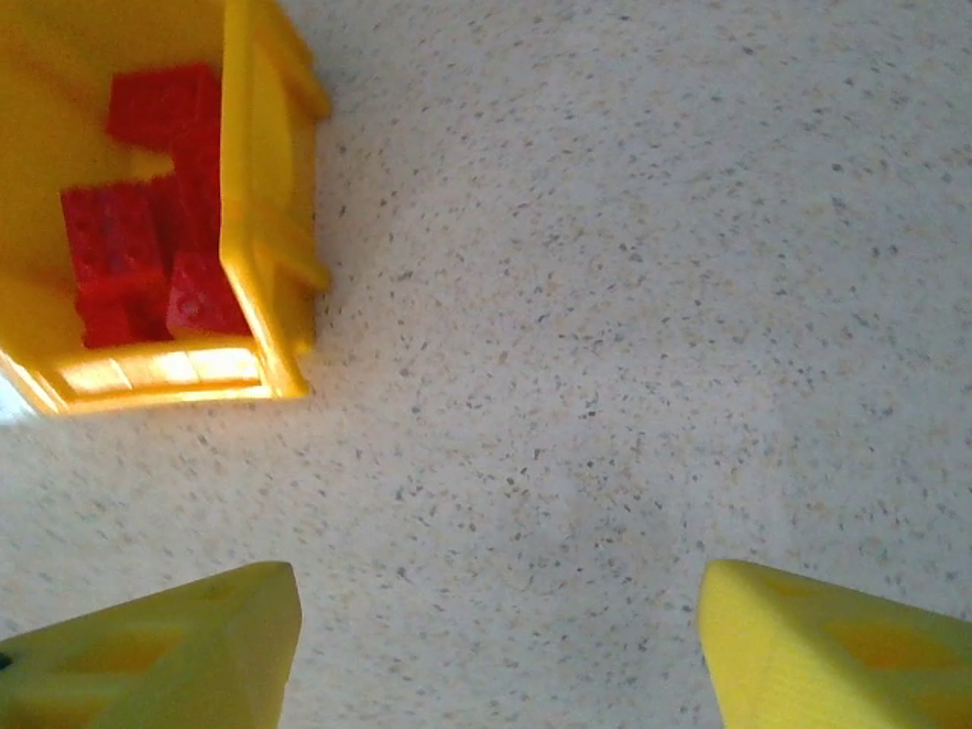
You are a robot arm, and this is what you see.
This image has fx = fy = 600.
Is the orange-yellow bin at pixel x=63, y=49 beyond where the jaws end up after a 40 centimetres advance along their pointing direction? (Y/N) N
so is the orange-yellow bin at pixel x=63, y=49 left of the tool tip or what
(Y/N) Y
